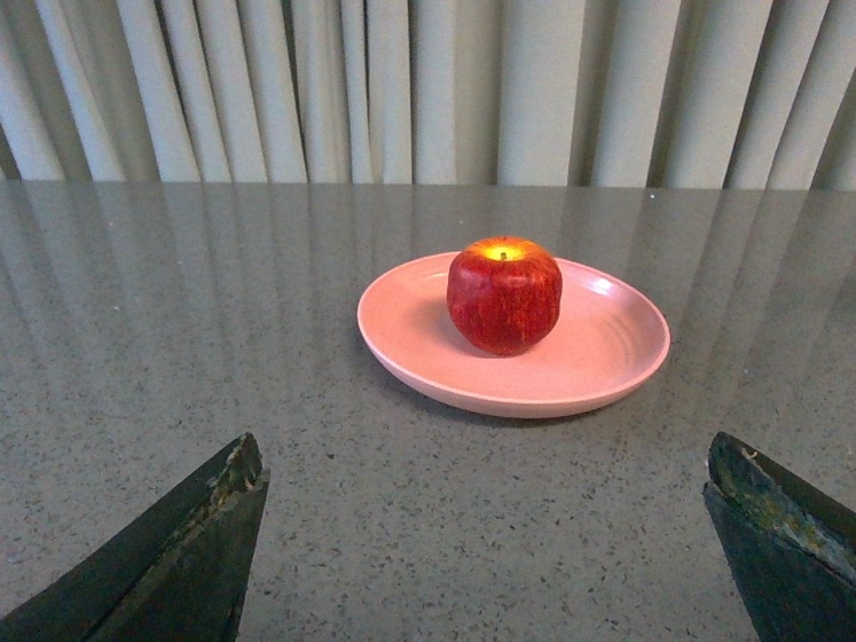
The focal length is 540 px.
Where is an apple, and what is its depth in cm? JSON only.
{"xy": [504, 296], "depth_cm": 30.3}
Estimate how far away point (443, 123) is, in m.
0.681
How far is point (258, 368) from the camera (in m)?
0.335
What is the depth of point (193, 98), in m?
0.658
